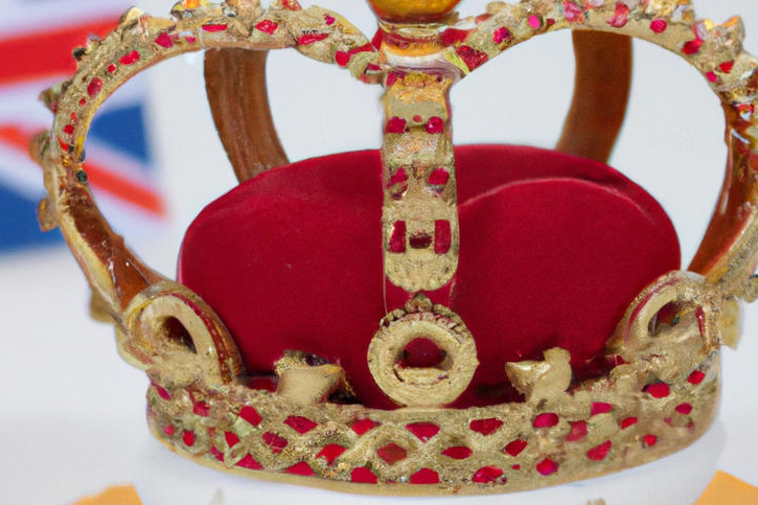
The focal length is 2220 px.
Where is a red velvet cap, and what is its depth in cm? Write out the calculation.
Pixel: (505, 272)
Edges: (178, 268), (680, 251)
Span in pixels = √((680 - 178)² + (268 - 251)²) = 502 px
Actual span ≈ 8.8 cm
Depth = focal length × actual span / span in pixels = 2220 × 8.8 / 502 = 38.9 cm
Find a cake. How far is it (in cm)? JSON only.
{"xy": [416, 335], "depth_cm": 37.4}
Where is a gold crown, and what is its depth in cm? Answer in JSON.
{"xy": [427, 224], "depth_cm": 37.1}
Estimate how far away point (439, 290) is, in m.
0.374
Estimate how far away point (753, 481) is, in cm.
46.4
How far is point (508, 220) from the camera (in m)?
0.383
